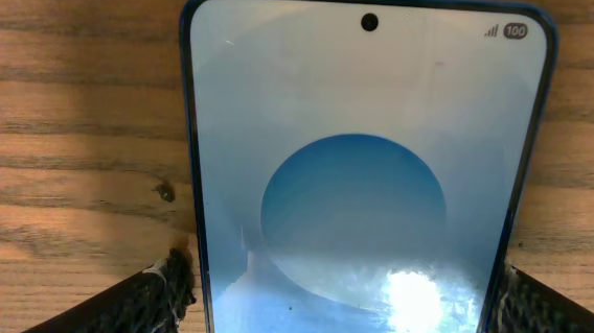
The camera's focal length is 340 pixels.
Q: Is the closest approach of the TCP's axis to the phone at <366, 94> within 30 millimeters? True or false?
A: False.
